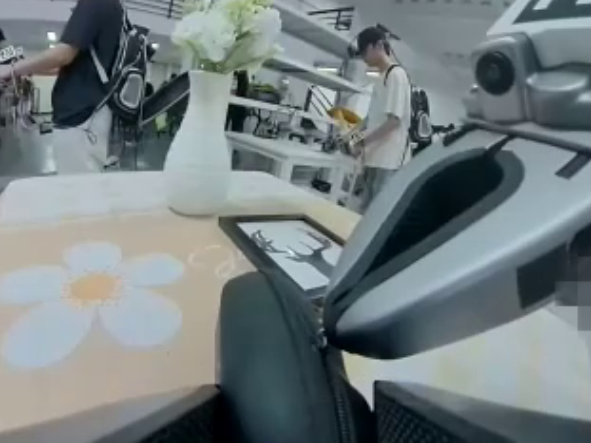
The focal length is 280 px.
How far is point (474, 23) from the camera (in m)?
2.67
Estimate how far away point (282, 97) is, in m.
2.66
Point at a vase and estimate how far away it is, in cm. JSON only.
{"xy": [196, 156], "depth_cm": 37.1}
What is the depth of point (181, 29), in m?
0.27
